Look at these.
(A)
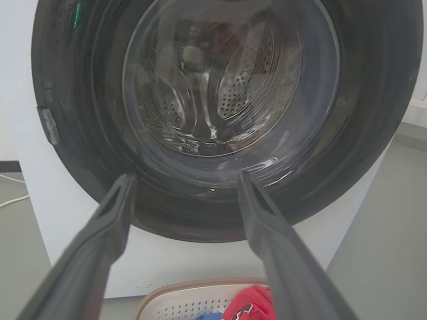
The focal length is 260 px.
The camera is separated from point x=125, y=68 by 32 cm.
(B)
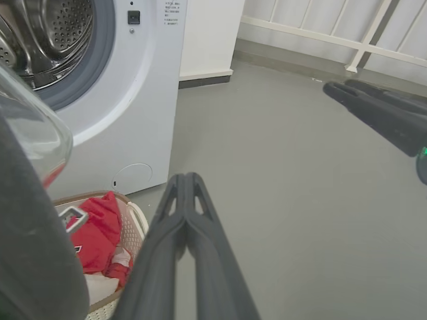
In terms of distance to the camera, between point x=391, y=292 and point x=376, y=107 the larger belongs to point x=391, y=292.
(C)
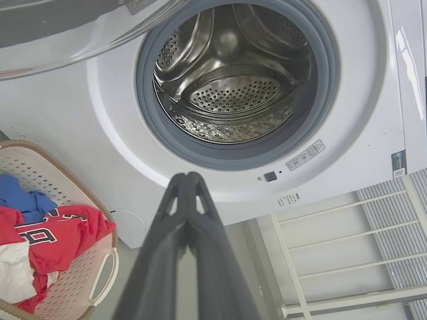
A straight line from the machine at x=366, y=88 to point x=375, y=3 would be 13 cm long.
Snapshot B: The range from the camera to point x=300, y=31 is 182 cm.
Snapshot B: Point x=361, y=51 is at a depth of 173 cm.
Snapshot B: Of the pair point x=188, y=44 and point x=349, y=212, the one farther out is point x=188, y=44.
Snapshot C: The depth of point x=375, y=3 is 36 cm.
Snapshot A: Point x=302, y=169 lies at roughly 43 cm from the camera.
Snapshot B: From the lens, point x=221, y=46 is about 129 cm away.
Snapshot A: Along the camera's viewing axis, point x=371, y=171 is 49 cm out.
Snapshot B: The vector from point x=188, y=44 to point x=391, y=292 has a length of 116 cm.
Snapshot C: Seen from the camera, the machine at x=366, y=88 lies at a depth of 44 cm.
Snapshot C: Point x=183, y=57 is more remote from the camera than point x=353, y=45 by 38 cm.
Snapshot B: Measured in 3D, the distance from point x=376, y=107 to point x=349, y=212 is 72 cm.
